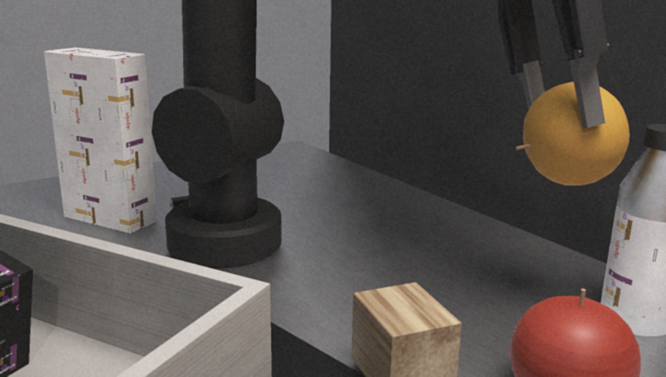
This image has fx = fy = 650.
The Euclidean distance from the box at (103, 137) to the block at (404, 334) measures 39 centimeters.
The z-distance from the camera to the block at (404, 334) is 38 centimeters.
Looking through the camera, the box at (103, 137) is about 63 centimeters away.
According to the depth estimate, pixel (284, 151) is 96 centimeters from the camera.
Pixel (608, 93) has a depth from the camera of 45 centimeters.
